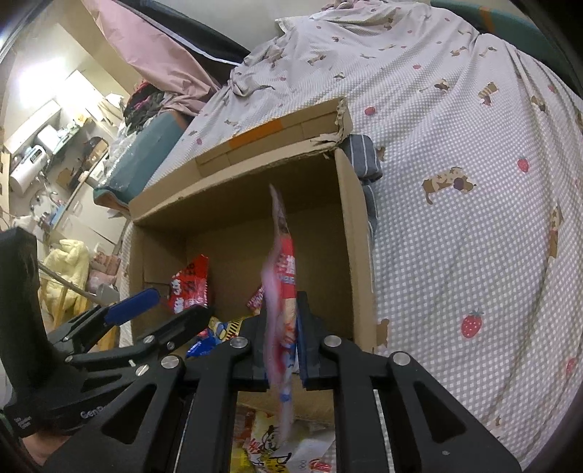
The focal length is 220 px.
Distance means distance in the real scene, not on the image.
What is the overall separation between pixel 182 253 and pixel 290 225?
0.190m

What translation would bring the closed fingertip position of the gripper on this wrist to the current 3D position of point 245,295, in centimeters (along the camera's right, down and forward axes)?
(-4.7, 3.0, 14.1)

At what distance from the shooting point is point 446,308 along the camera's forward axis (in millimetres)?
166

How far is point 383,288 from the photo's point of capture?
0.705 feet

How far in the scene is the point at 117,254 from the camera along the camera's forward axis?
6.531 ft

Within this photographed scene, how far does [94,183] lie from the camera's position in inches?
73.64

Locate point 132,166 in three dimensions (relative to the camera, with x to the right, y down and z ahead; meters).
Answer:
(-0.406, -0.205, 0.486)

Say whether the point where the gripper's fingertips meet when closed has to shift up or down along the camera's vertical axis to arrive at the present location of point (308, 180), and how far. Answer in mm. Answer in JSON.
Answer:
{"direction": "up", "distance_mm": 87}

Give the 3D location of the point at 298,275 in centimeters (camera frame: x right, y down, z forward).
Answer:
(1.7, 3.7, 24.1)

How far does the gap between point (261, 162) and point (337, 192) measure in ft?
0.252

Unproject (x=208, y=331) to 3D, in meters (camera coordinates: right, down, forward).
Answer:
(-0.083, 0.101, 0.230)

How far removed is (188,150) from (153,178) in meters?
0.126

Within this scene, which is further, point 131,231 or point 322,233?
point 131,231

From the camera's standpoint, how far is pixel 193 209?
232 mm

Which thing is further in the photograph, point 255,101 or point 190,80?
point 190,80

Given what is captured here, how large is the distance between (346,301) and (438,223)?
5.34 inches

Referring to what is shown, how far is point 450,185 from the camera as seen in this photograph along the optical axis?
21.0cm

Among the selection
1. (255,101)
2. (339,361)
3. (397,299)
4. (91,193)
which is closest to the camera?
(339,361)

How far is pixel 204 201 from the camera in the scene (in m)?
0.212

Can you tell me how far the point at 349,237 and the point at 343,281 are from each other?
102mm

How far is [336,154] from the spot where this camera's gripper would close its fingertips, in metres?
0.100

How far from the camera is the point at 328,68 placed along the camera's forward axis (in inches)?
21.95

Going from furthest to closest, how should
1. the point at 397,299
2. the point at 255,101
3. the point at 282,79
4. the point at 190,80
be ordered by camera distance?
the point at 190,80, the point at 282,79, the point at 255,101, the point at 397,299

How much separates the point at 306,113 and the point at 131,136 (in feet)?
2.605

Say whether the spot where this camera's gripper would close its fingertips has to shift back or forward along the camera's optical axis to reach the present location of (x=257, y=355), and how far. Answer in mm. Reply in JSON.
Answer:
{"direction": "back", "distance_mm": 56}

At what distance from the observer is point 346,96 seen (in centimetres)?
39.4

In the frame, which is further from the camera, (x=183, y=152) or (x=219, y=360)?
(x=183, y=152)
